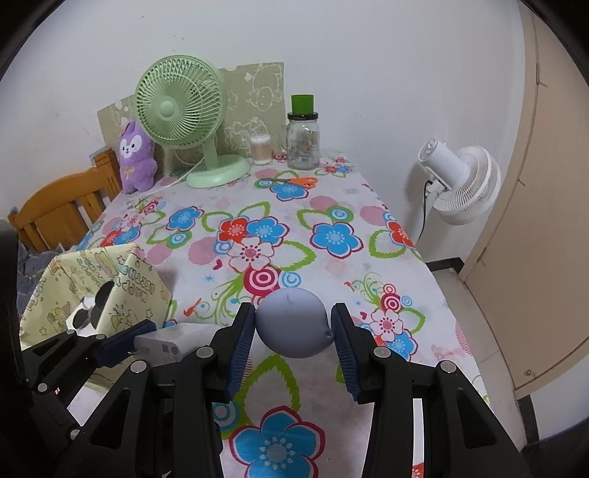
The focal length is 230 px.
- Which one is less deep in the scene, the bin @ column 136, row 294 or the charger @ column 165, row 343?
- The charger.
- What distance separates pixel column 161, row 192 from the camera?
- 50.3 centimeters.
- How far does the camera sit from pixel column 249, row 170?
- 54.4 centimeters.
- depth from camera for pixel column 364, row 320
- 24.2 centimeters.
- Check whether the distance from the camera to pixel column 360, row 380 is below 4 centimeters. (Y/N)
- N.
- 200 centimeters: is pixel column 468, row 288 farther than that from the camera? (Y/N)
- N.
